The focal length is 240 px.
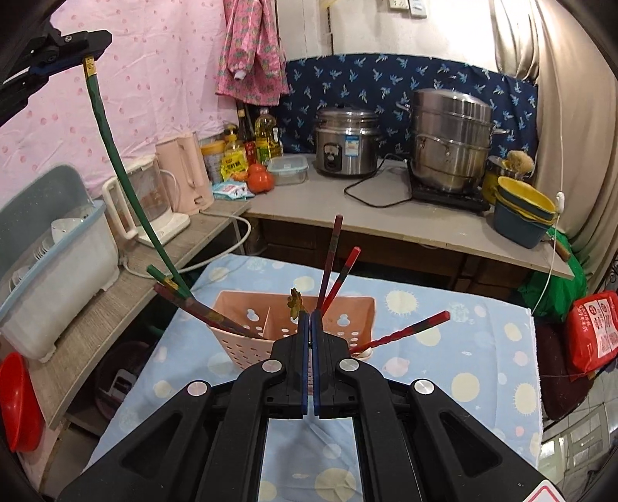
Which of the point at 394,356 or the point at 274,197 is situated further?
the point at 274,197

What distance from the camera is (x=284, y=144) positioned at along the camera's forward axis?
119.4 centimetres

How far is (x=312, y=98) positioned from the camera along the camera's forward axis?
36.93 inches

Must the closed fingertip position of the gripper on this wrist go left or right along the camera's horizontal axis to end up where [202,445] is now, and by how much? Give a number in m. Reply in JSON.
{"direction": "left", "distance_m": 0.031}

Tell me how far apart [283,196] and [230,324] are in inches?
22.78

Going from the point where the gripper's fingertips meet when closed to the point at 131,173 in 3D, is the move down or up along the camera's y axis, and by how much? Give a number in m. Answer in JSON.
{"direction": "up", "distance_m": 0.247}

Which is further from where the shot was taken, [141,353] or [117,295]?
[141,353]

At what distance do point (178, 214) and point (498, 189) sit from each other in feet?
3.068

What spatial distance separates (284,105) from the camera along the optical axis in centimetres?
101.5

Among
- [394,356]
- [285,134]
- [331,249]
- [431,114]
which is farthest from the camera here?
[285,134]

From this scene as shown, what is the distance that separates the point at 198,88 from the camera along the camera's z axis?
2.487 feet

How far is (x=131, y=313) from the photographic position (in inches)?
14.35

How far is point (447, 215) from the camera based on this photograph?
2.072 feet

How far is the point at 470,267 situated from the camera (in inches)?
26.43

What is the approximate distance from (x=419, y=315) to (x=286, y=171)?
633mm

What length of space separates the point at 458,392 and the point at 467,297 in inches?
8.54

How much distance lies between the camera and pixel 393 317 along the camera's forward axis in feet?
1.325

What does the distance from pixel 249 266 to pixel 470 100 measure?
29.57 inches

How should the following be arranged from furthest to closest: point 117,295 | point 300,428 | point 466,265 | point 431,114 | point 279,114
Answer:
point 279,114
point 466,265
point 431,114
point 117,295
point 300,428

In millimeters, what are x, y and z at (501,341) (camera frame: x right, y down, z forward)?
(355, 153, 322)

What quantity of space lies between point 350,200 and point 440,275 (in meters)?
0.400

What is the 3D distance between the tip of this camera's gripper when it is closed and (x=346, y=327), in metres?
0.182

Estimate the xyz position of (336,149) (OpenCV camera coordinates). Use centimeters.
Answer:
(8.9, -38.7, 77.7)

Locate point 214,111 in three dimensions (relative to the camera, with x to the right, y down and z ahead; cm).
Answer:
(-44.3, -67.8, 88.0)

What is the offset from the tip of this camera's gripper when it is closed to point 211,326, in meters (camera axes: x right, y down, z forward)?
(-0.111, 0.037, 0.111)

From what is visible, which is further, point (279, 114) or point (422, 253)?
point (279, 114)

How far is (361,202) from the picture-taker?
703 millimetres
